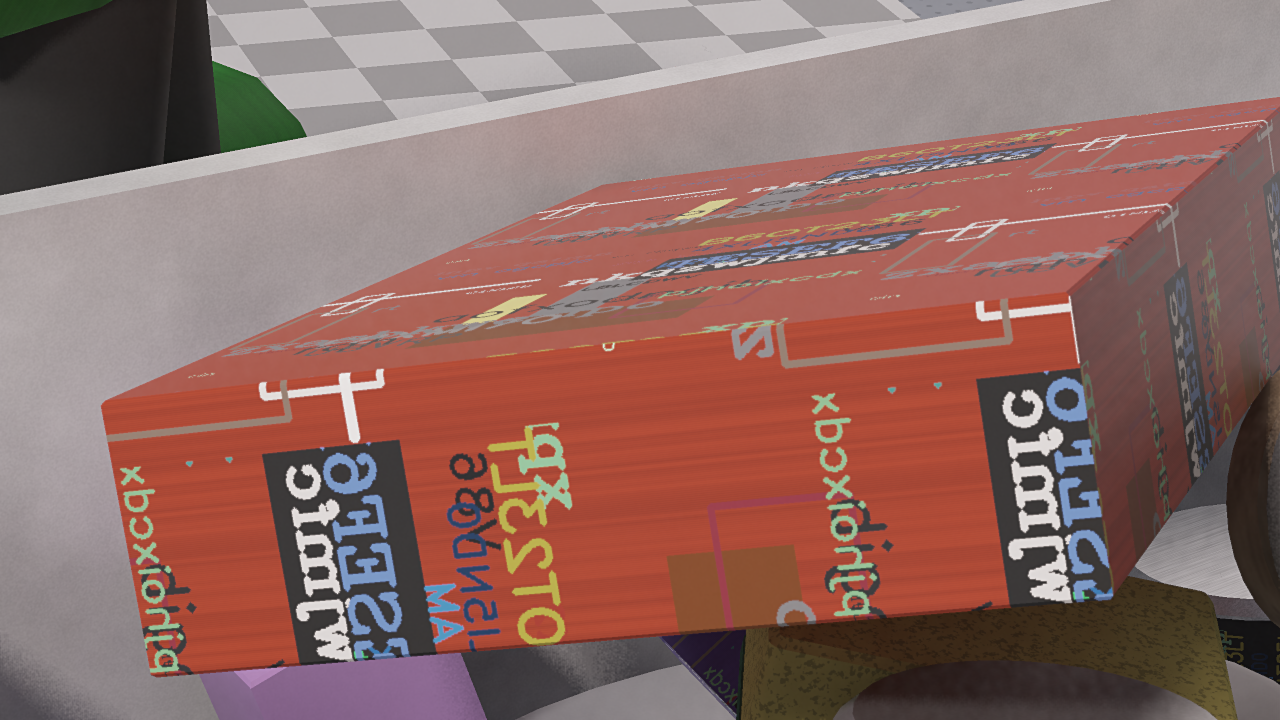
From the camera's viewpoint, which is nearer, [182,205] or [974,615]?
[974,615]

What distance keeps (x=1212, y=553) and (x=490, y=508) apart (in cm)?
41.1

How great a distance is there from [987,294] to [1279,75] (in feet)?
1.654

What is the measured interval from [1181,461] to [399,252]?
30.5 cm

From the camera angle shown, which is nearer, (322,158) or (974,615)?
(974,615)

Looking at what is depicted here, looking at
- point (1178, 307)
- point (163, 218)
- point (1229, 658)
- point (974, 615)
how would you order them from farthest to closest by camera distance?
point (1229, 658) > point (163, 218) > point (974, 615) > point (1178, 307)

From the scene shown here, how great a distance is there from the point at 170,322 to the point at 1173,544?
313mm

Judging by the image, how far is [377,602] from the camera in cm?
66.2

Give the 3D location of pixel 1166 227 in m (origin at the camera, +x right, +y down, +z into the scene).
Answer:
(0.109, -0.027, 0.702)

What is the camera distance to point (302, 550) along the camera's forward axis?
2.183ft

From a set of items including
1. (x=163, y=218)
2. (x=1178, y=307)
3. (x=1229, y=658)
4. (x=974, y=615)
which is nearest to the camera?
(x=1178, y=307)

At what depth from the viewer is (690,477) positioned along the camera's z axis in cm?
63.7

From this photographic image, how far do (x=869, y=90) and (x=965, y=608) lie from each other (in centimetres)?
40.1

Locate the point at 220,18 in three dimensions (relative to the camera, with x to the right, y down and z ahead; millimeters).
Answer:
(-208, -170, 1691)

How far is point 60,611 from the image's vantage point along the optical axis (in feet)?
3.009

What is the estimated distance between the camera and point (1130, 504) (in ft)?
2.096

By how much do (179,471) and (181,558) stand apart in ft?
0.058

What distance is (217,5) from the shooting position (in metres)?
1.709

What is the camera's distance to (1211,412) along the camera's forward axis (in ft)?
2.392

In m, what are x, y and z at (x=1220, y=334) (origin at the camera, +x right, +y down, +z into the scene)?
(0.128, -0.006, 0.749)

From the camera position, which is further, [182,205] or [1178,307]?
[182,205]

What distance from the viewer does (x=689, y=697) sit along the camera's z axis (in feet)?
3.112

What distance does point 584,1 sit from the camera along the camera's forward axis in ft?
5.674
